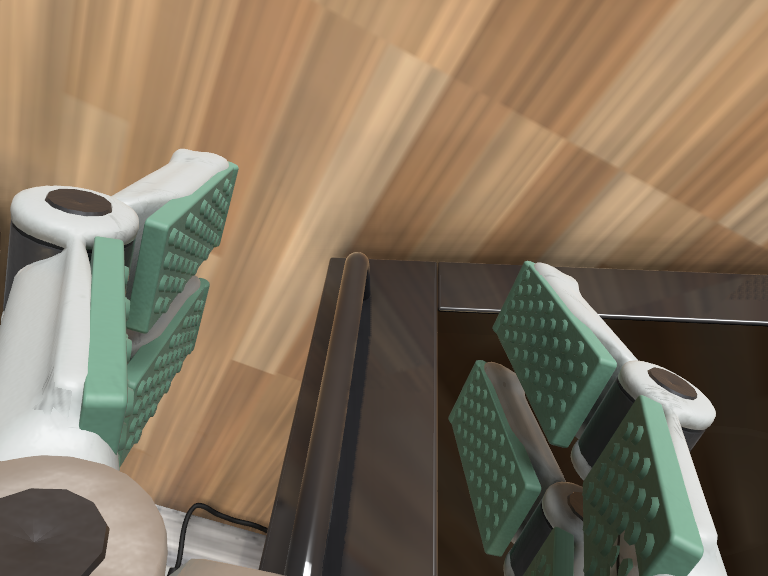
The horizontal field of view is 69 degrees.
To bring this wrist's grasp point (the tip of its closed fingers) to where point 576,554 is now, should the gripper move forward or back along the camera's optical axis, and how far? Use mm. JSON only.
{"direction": "back", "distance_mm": 32}

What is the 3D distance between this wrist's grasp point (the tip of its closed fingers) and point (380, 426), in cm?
16.9

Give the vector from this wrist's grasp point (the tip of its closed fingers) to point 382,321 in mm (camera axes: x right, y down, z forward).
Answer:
(6, 11, 214)

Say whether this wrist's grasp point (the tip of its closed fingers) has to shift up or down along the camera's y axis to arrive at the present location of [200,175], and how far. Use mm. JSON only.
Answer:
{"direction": "up", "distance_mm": 32}

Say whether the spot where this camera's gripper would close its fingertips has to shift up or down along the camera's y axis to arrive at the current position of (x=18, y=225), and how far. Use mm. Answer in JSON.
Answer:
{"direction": "up", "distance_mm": 18}

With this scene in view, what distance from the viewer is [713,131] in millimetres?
324

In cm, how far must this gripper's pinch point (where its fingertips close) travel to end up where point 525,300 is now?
4.1

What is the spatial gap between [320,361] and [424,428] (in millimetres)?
72

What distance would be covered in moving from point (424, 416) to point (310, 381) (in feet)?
0.216

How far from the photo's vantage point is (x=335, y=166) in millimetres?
357

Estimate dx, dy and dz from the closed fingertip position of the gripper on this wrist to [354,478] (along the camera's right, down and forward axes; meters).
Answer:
(-0.007, 0.080, 0.136)

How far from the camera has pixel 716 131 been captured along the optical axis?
32.4 centimetres

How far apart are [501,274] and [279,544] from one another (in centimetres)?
21.8

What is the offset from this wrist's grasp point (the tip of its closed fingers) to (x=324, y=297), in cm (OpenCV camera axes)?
(-3.1, -0.4, 23.0)

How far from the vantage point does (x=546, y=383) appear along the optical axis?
11.0 centimetres

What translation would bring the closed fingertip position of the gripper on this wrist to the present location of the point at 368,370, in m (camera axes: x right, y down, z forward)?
(-0.002, 0.036, 0.185)

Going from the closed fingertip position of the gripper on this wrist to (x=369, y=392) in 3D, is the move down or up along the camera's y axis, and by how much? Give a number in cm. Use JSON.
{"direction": "down", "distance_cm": 4.6}

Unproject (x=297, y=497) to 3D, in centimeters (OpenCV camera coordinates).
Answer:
(-4.0, 9.6, 25.7)

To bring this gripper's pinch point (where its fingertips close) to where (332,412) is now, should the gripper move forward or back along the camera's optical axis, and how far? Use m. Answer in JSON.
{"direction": "forward", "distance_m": 0.117}

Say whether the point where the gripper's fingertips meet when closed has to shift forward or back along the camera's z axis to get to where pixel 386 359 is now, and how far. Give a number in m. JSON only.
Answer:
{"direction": "forward", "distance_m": 0.191}
